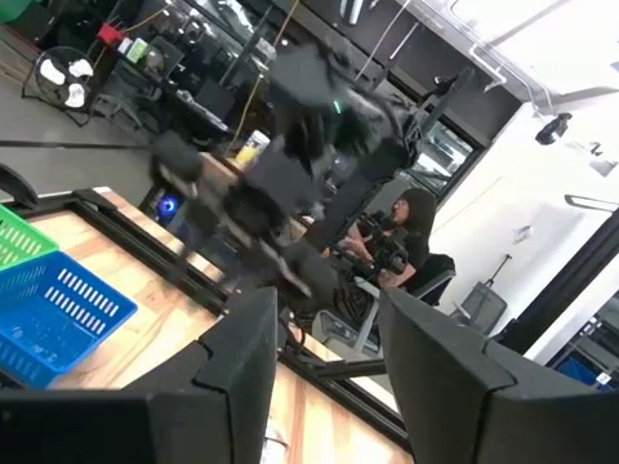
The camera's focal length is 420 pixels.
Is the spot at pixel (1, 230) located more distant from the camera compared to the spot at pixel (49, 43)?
No
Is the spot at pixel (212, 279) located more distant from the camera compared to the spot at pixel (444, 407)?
Yes
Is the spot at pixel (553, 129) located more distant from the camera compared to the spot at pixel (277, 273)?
Yes
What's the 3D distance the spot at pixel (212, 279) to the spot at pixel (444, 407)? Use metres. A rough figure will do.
0.74 m
